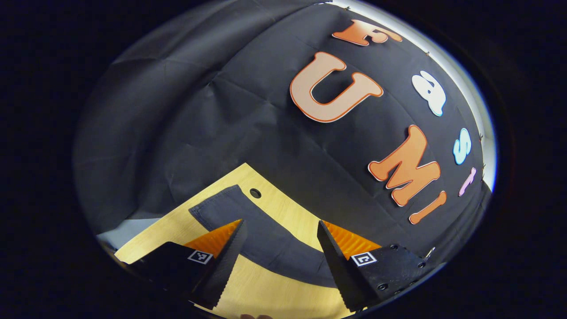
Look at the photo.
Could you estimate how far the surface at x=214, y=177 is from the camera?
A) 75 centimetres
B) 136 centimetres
A)

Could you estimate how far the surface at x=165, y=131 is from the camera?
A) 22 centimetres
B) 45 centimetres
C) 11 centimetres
B)

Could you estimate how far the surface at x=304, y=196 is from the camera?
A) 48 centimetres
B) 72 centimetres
B)

